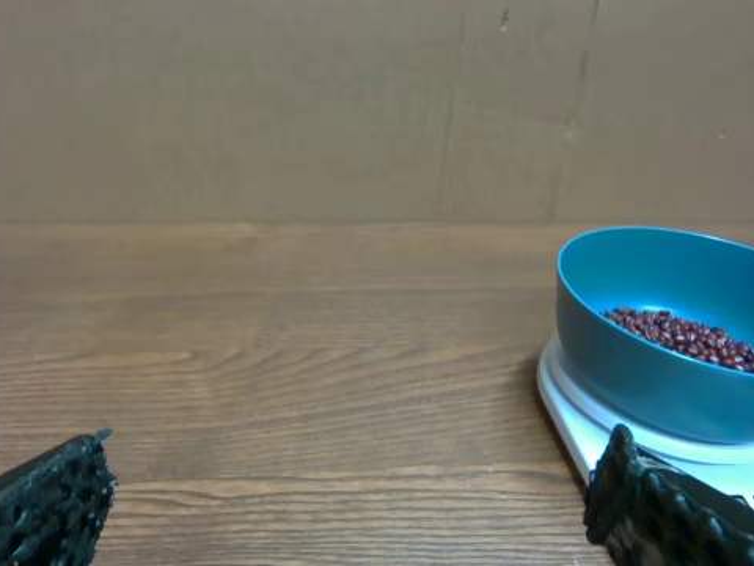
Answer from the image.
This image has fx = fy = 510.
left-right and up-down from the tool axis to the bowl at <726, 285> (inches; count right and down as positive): (10.0, 3.2)
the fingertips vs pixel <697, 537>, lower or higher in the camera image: higher
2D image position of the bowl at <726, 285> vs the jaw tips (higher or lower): higher
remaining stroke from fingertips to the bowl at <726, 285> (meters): 0.244
